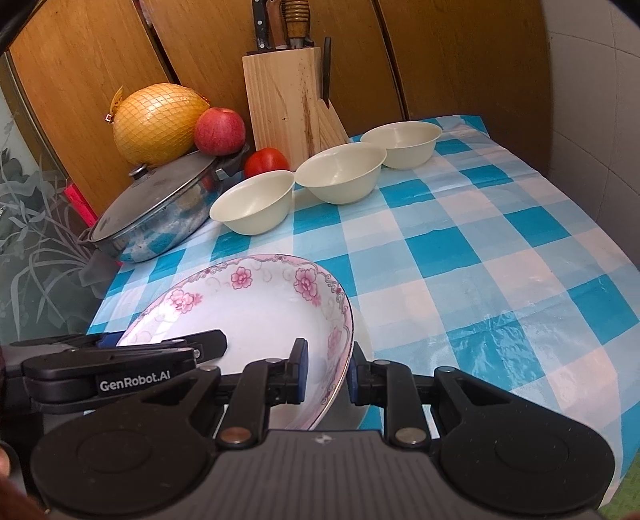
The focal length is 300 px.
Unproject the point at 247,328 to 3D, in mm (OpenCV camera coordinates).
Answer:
(-51, 34, 195)

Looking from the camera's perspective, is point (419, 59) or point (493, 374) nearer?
point (493, 374)

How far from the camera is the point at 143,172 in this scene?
1.304ft

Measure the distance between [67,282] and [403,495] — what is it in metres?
0.92

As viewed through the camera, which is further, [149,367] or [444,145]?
[444,145]

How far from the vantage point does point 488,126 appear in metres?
0.49

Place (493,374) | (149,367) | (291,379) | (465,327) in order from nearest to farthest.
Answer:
1. (291,379)
2. (149,367)
3. (493,374)
4. (465,327)

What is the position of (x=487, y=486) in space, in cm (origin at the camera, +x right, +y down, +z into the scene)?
(2.9, 3.7, 3.7)

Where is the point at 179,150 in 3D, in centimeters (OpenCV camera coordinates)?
(-23.3, -20.8, 41.3)

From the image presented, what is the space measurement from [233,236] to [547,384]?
14.58 inches

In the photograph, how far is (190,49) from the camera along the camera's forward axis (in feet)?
1.19

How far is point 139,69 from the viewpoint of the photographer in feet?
1.24

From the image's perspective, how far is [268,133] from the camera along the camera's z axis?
0.43 metres

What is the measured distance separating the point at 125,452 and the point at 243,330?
6.00 inches

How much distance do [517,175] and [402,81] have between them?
0.914 feet

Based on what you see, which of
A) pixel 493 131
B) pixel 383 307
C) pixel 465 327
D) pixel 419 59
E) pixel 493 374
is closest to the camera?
pixel 493 374

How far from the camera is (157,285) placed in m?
0.35

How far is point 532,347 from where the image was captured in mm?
161

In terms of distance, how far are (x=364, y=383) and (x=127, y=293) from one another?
0.40 metres

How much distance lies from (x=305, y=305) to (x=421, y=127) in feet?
1.16

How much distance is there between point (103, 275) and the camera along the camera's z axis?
29.16 inches

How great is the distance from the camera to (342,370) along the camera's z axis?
0.12m

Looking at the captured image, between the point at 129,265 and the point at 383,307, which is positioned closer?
the point at 383,307
